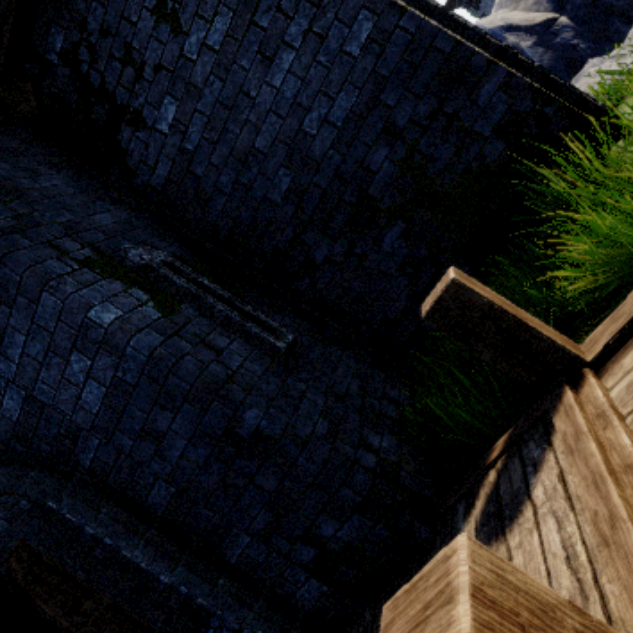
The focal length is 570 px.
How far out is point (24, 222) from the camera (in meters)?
4.61

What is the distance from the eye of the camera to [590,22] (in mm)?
12574

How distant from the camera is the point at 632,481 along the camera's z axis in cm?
269

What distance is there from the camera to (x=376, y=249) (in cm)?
662

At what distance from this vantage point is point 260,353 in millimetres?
4892

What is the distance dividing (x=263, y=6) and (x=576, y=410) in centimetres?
494

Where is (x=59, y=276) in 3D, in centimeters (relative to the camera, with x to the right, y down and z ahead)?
(-194, -29, 420)

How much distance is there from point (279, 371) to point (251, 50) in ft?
11.5

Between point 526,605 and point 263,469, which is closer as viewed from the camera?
point 526,605

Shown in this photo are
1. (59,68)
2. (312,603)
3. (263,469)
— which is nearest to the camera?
(263,469)

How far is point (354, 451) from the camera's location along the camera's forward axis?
4.36 metres

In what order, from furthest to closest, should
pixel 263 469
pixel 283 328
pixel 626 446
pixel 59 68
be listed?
pixel 59 68
pixel 283 328
pixel 263 469
pixel 626 446

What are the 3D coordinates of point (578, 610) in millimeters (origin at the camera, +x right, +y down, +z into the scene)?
(605, 688, 1322)

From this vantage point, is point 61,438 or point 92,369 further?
point 61,438

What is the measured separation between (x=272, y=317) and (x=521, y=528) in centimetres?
366

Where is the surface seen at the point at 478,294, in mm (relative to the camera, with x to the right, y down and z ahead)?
(1009, -111, 3882)

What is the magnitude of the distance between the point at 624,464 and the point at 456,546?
1.89 metres

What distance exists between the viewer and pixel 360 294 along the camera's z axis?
6789 mm

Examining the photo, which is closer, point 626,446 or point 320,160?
point 626,446

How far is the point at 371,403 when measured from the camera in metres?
5.73

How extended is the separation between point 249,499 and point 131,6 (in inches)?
209

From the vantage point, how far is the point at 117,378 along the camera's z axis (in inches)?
163

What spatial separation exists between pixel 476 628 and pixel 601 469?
2.02 metres
